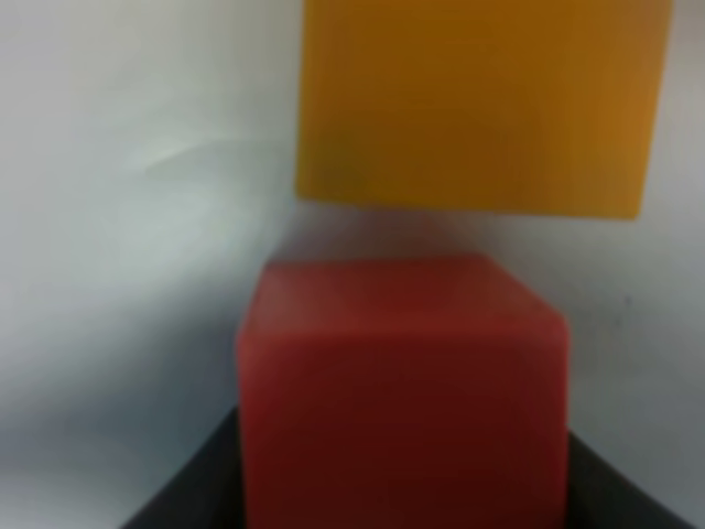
1. What's the range from the camera to the spot at pixel (311, 369)?
81 mm.
2. Tell which is farther away: the spot at pixel (318, 265) or the spot at pixel (523, 423).
Farther: the spot at pixel (318, 265)
3. Give me the depth of the spot at pixel (685, 368).
The camera is 114 mm from the spot at pixel (685, 368).
4. How far does the camera sit from the spot at pixel (630, 433)?
117 mm or so.
5. Estimate the camera's range to the spot at pixel (651, 181).
The camera is 108 mm from the spot at pixel (651, 181).
6. Let me check the distance from the spot at pixel (630, 433) to the spot at pixel (311, 369).
approx 67 mm
